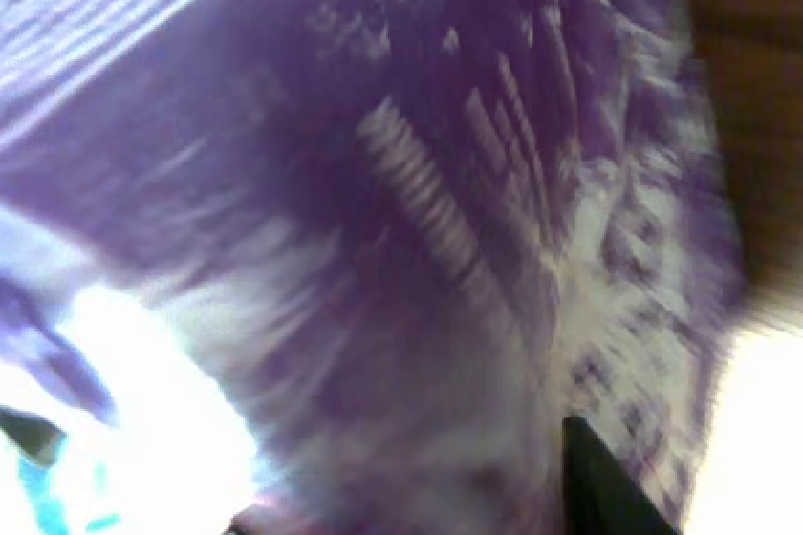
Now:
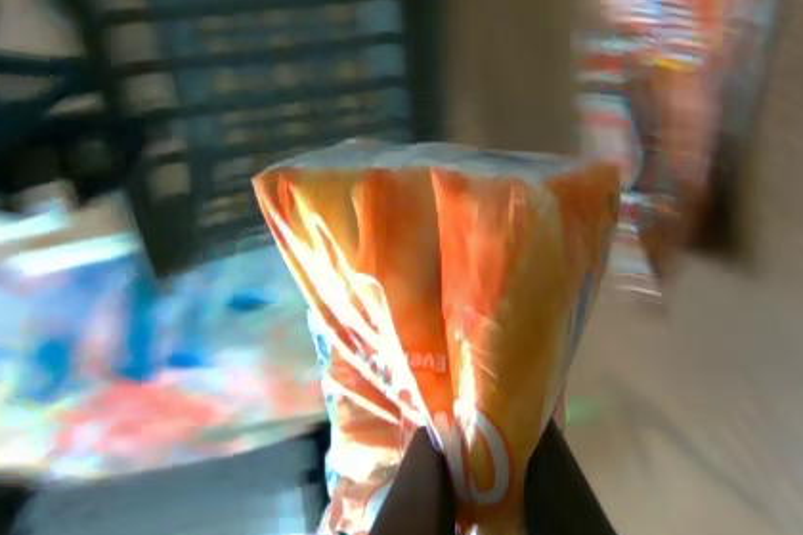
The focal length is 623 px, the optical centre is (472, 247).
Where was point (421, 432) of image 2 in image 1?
moved
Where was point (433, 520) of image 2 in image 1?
on the gripper
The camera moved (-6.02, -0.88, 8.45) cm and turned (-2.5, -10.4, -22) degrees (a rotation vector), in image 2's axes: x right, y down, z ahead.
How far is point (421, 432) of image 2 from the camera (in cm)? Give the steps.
Match in image 1: it moved, so can't triangulate
Depth by eye ~ 8.8 cm
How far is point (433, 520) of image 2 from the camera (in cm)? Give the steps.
Match in image 1: it moves with the camera, so can't triangulate
Depth by eye ~ 6.7 cm
